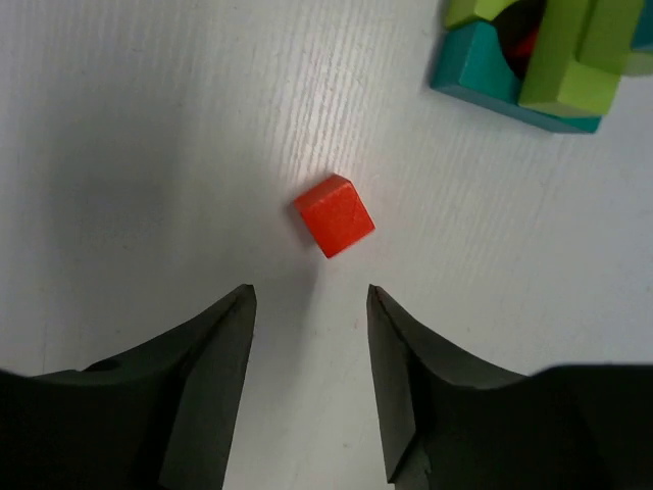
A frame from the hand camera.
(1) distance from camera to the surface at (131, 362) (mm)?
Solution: 77 mm
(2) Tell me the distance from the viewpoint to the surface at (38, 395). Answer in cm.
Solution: 4.2 cm
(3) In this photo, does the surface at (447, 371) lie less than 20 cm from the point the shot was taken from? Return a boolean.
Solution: True
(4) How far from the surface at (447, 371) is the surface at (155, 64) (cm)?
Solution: 15.8 cm
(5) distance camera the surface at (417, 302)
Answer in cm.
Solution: 21.5 cm
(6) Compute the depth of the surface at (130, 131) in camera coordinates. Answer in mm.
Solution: 163 mm
